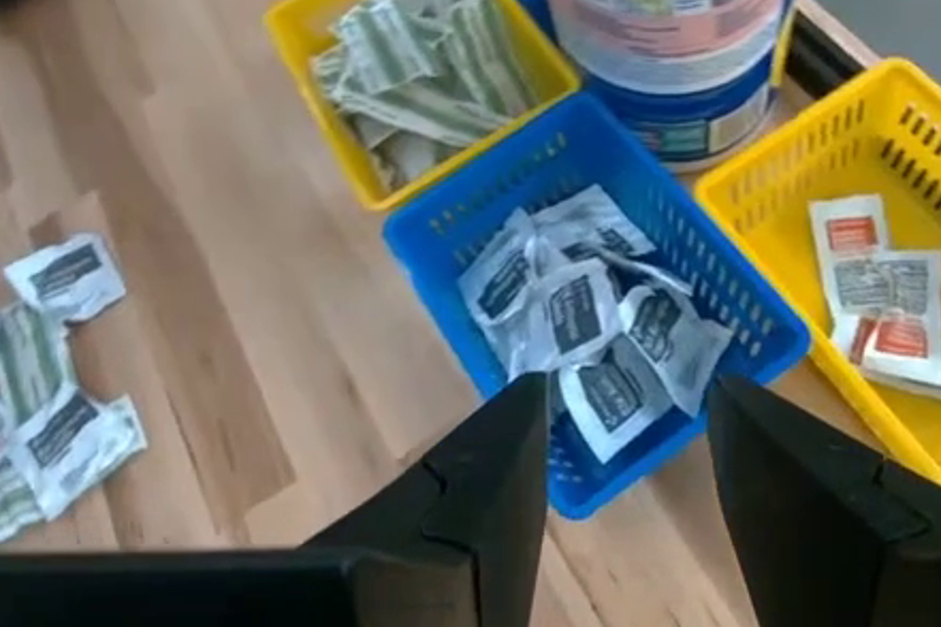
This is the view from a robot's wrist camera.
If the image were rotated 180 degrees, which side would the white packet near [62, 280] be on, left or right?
right
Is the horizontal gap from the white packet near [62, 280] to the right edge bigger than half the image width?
yes
